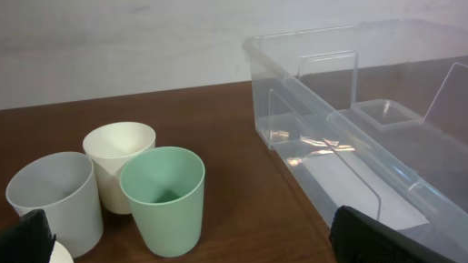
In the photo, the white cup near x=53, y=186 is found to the left of the gripper.
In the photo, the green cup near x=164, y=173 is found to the left of the gripper.
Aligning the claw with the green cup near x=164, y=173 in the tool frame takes 3.0 cm left and 11.2 cm down.
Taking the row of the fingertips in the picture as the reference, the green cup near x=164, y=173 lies above it.
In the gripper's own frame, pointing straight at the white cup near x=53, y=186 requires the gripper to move down.
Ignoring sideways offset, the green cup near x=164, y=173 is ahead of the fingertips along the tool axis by 17.9 cm.
